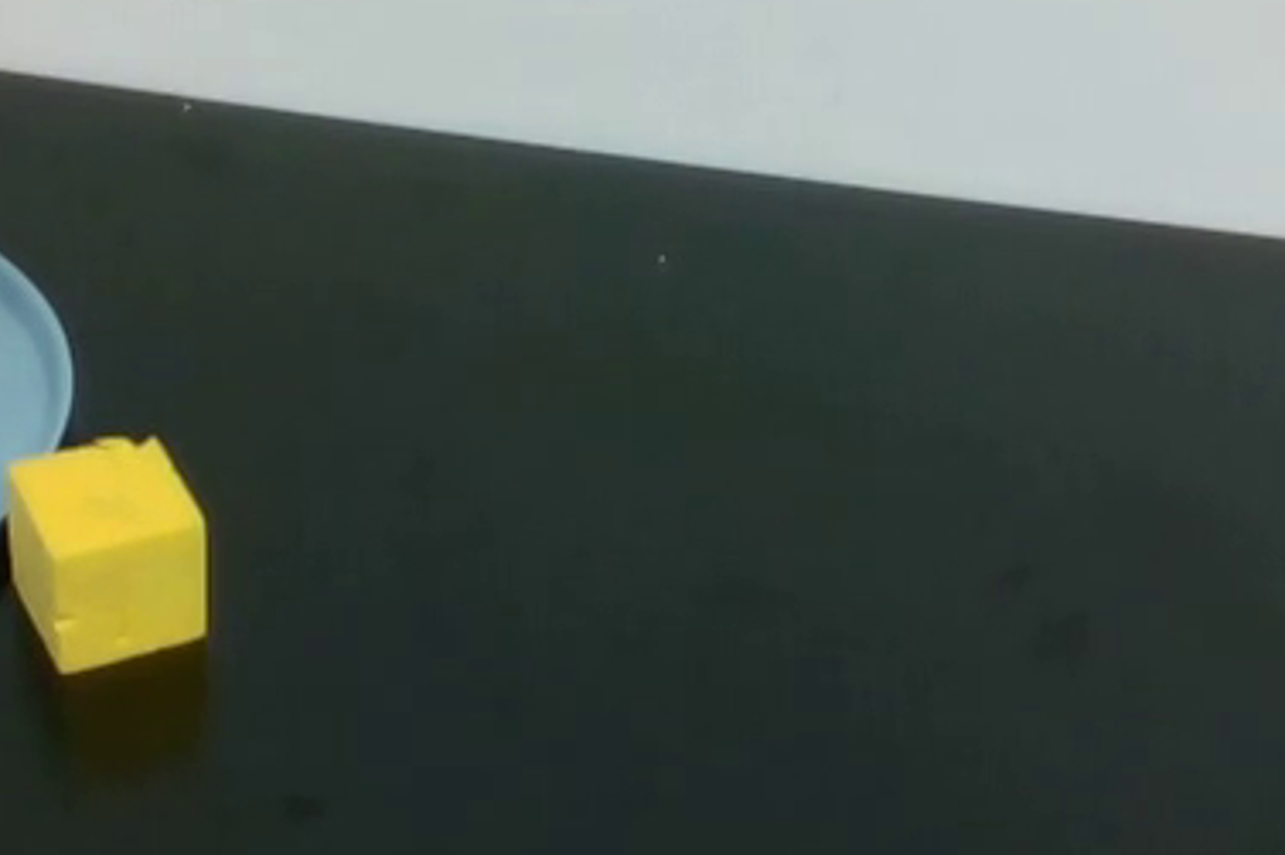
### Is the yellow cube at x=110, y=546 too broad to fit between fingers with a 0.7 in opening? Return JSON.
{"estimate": true}

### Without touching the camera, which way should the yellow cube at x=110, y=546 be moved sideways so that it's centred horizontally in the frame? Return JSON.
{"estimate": "right"}

